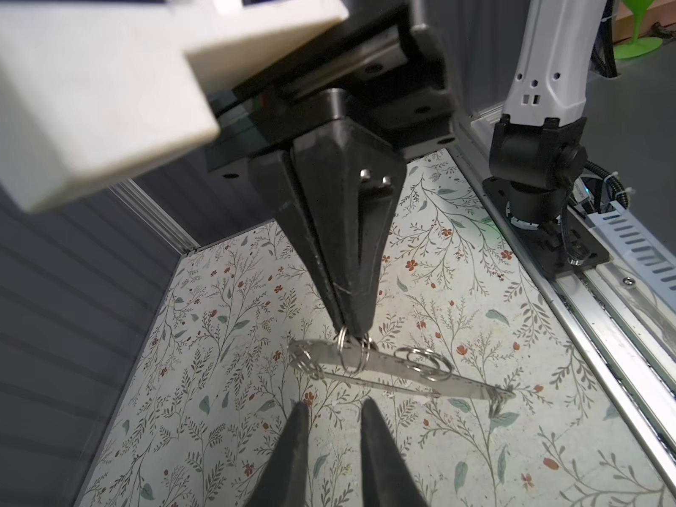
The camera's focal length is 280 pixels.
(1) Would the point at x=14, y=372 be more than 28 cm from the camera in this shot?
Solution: Yep.
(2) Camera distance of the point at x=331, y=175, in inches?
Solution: 3.8
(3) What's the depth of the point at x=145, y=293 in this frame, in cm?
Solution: 67.5
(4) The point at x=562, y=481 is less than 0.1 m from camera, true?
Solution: Nope.
